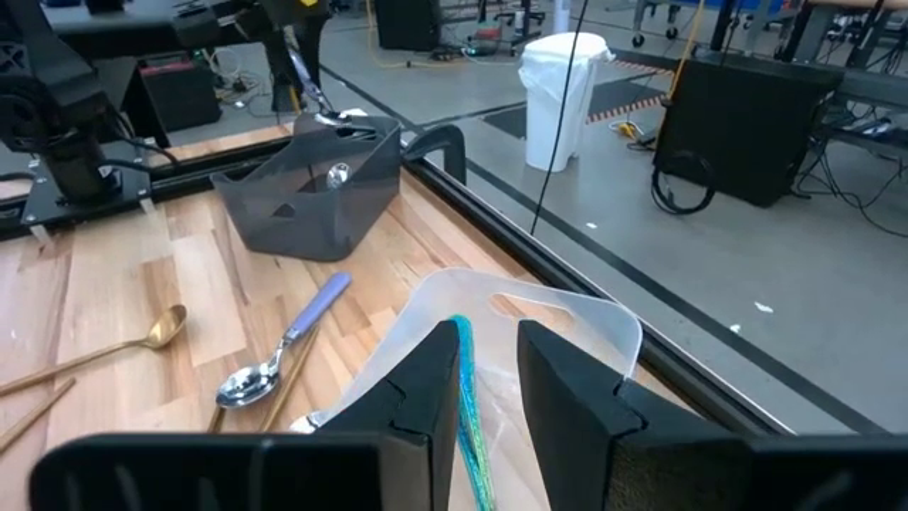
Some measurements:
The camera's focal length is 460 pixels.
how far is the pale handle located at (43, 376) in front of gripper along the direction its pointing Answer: 0.197 metres
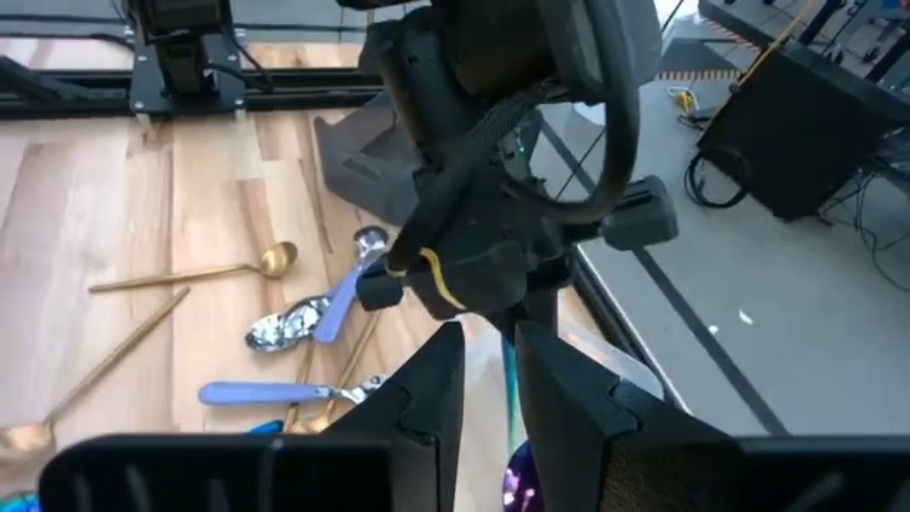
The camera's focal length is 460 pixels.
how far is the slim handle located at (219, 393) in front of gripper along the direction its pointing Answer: 0.190 metres
